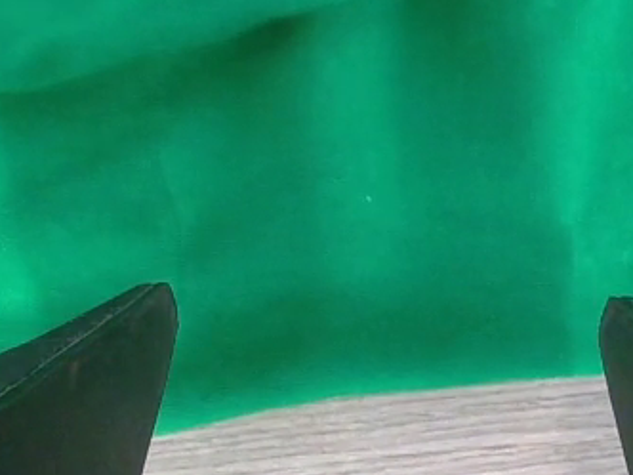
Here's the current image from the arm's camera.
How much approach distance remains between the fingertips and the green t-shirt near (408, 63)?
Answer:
Around 1.6 inches.
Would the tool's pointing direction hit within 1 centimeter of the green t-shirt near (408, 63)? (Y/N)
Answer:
N.
